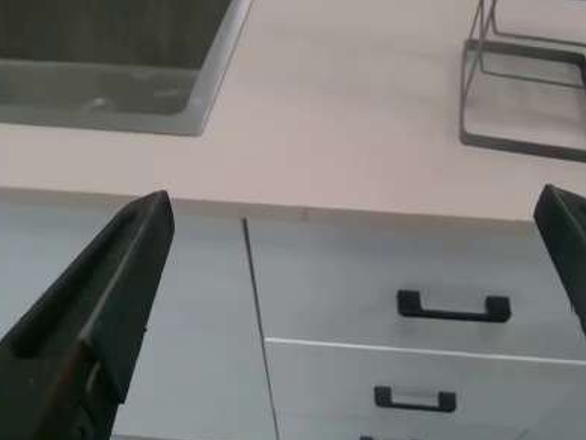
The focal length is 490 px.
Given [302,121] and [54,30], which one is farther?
[54,30]

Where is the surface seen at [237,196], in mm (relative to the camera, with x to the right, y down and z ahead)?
(-39, -16, 352)

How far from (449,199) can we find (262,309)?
213 mm

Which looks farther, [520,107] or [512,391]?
[512,391]

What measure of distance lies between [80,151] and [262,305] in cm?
20.5

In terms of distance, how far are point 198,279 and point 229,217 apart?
97 mm

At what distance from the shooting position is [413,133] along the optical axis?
38.8cm

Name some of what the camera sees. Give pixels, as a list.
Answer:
- wire rack (549, 62)

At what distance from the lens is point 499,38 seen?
464 mm

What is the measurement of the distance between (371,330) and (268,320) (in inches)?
4.08

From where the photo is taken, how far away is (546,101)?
16.13 inches

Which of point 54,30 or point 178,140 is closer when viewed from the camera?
point 178,140

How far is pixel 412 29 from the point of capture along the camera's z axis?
1.542ft

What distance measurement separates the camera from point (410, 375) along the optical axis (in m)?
0.567

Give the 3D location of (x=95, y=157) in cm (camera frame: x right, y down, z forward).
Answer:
(-14.6, -4.6, 37.3)

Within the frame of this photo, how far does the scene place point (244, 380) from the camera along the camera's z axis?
618 mm

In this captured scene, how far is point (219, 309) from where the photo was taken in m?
0.479

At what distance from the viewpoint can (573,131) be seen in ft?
1.275
